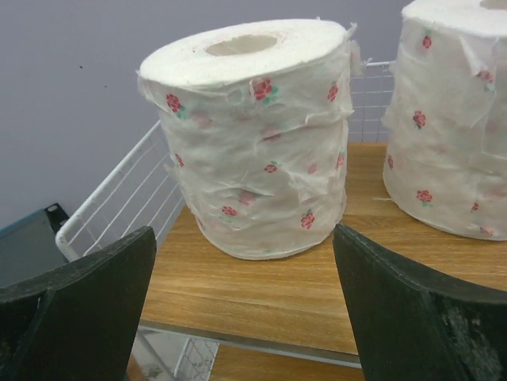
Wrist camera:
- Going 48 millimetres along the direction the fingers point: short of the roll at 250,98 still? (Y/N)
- N
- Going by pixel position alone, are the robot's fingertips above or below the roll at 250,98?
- below
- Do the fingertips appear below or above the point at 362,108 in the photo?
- below
